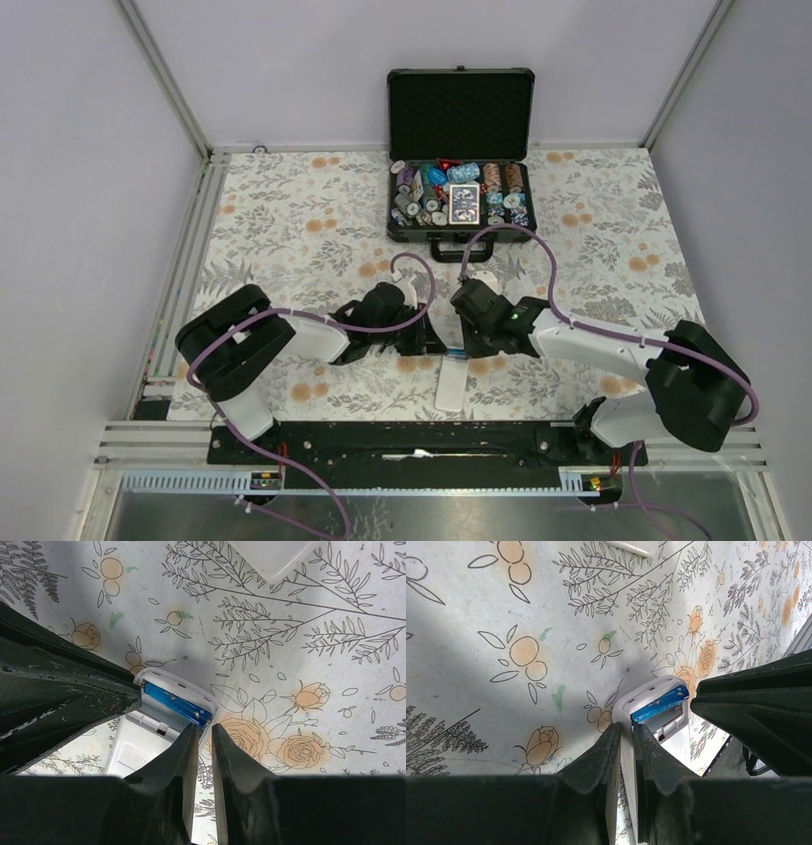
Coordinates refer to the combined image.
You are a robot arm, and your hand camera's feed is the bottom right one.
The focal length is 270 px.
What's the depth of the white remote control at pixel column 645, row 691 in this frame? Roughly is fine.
16 cm.
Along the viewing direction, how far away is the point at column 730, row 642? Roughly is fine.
24 cm.
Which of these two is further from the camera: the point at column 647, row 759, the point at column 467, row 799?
The point at column 647, row 759.
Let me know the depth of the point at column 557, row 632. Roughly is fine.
12 cm.
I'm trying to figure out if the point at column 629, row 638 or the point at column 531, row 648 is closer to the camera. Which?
The point at column 531, row 648.
